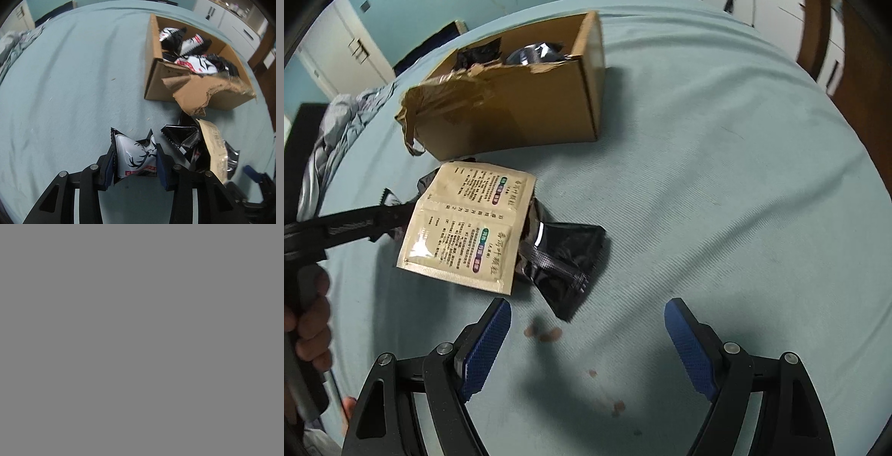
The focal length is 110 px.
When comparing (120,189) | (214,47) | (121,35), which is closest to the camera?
(120,189)

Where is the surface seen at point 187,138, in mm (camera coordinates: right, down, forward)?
(53, 28, 106)

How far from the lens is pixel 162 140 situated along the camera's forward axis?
13.2 cm

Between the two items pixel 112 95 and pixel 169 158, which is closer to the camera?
pixel 169 158

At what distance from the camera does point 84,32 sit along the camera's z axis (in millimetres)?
207

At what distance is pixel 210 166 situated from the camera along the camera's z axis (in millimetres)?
80

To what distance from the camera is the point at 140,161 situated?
8.3cm

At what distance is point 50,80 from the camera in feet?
0.481

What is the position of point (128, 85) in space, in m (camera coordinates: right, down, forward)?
(-0.013, -0.038, 0.154)

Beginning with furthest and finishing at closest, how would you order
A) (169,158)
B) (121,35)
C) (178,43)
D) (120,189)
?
(121,35), (178,43), (120,189), (169,158)

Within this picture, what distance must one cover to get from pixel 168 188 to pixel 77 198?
12.1 cm

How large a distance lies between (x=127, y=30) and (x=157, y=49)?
0.199 m

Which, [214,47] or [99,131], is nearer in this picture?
[99,131]

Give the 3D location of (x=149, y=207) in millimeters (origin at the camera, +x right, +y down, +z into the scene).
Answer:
(15, 121, 99)

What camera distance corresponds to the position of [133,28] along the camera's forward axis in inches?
8.61

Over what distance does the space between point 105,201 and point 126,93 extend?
147mm

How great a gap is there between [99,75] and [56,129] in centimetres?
10.4

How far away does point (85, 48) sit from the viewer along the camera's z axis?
179 millimetres

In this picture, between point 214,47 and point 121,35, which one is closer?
point 214,47

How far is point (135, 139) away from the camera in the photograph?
0.129 meters

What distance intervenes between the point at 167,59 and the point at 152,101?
63 millimetres

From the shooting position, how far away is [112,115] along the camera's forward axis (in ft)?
0.446

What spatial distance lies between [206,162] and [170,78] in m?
0.097
